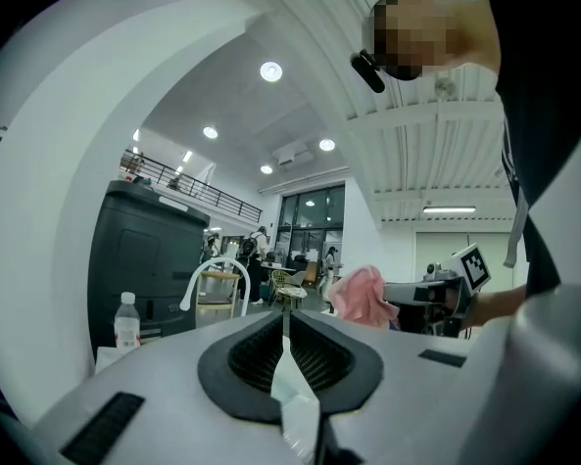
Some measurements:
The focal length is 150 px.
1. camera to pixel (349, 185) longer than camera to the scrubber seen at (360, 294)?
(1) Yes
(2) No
1
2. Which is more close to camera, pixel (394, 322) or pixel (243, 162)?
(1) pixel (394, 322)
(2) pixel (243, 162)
1
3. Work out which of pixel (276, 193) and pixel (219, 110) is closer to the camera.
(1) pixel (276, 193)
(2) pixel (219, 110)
2
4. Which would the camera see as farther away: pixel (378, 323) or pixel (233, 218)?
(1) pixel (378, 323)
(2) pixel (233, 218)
2
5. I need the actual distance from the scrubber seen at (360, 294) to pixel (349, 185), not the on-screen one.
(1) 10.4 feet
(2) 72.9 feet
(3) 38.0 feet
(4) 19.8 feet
4
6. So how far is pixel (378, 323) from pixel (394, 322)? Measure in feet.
0.1 feet.
